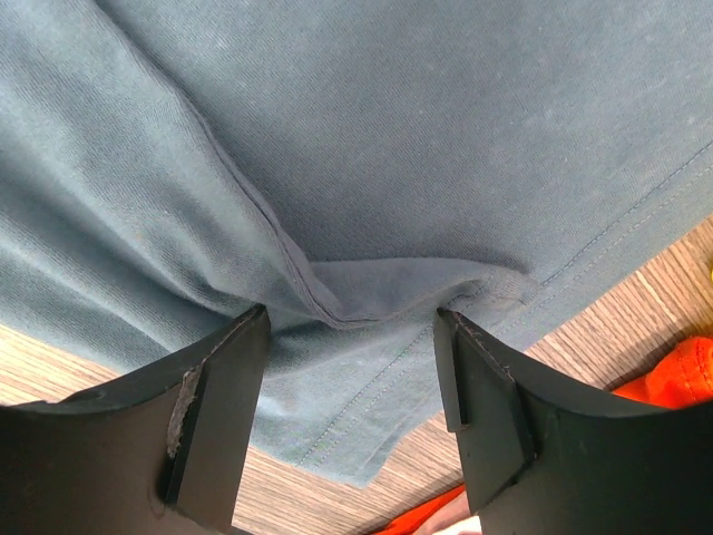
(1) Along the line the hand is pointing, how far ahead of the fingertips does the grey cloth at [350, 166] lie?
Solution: Around 18 millimeters forward.
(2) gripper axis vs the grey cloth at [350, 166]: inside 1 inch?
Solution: No
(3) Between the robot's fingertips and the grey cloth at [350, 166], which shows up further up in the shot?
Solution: The grey cloth at [350, 166] is further up in the shot.
